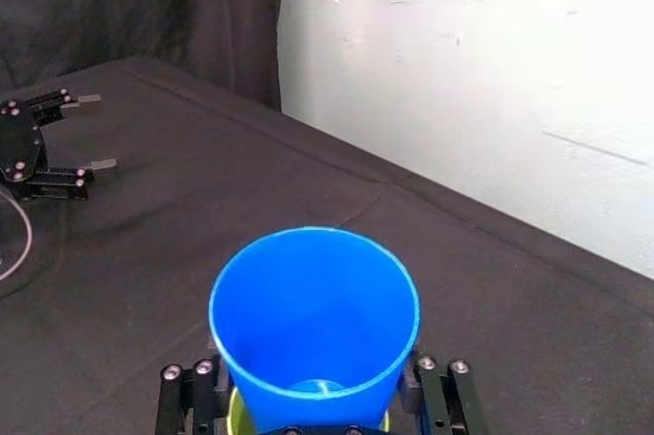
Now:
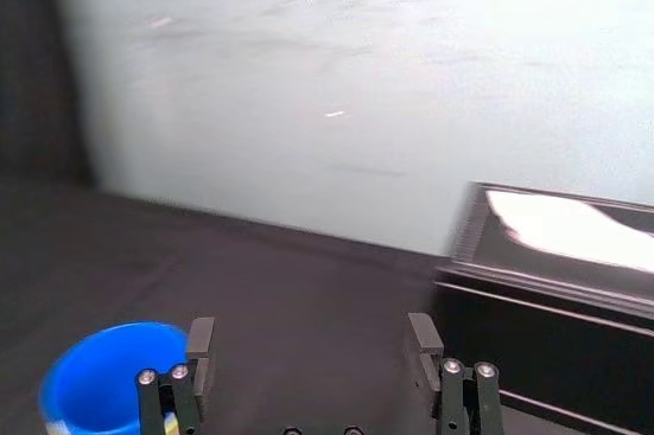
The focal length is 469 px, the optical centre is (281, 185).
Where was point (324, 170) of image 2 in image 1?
[537, 134]
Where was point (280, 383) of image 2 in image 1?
hidden
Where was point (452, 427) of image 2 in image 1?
on the gripper
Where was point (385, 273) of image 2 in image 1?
[617, 303]
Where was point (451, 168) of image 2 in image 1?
out of view
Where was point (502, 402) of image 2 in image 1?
out of view
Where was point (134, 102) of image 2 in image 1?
[329, 19]
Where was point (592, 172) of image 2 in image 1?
out of view
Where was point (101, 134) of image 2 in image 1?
[289, 48]
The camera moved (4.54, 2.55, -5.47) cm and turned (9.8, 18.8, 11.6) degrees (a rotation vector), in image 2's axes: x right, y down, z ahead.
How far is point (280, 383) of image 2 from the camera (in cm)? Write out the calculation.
Same point in image 1: hidden, so can't triangulate
Depth by eye ~ 32.6 cm
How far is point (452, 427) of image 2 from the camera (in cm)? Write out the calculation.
Same point in image 1: it moves with the camera, so can't triangulate
Depth by eye ~ 14.0 cm
